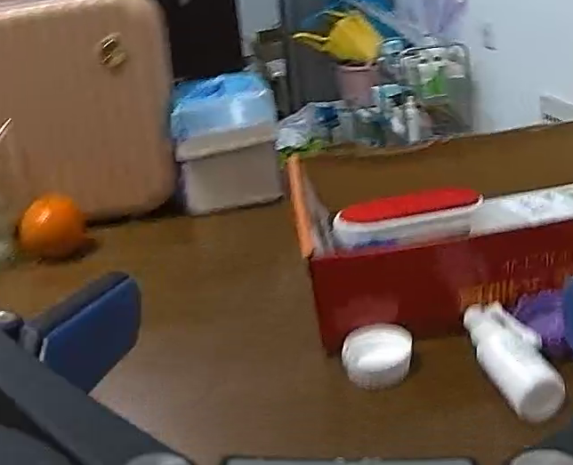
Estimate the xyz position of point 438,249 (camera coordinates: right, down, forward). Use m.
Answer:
(0.091, 0.011, 0.395)

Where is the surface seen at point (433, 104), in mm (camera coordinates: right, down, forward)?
(504, -435, 2212)

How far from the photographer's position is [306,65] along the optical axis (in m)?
3.258

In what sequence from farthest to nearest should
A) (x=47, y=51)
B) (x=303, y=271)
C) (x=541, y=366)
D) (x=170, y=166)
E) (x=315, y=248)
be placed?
1. (x=170, y=166)
2. (x=47, y=51)
3. (x=303, y=271)
4. (x=315, y=248)
5. (x=541, y=366)

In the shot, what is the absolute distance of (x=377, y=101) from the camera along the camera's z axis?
2650mm

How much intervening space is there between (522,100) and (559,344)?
165.9 centimetres

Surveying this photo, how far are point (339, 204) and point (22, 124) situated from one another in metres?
0.325

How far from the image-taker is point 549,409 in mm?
322

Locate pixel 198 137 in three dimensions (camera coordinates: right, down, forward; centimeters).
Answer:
(-8.7, -9.3, 65.3)

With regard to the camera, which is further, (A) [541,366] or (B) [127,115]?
(B) [127,115]

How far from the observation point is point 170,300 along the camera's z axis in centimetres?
52.0

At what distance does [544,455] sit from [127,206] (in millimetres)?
642

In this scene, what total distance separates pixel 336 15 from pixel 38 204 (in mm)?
2518

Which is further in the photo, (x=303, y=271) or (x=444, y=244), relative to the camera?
(x=303, y=271)

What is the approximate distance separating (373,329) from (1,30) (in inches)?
18.12

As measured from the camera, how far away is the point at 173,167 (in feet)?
2.212

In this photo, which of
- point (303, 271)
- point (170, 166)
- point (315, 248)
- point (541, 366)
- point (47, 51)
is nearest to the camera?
point (541, 366)

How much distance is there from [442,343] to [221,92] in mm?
365

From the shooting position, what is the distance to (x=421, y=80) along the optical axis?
215.8 cm

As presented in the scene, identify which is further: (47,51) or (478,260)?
(47,51)

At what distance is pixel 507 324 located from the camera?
0.383m

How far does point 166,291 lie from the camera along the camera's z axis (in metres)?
0.533

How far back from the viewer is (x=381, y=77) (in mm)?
2567
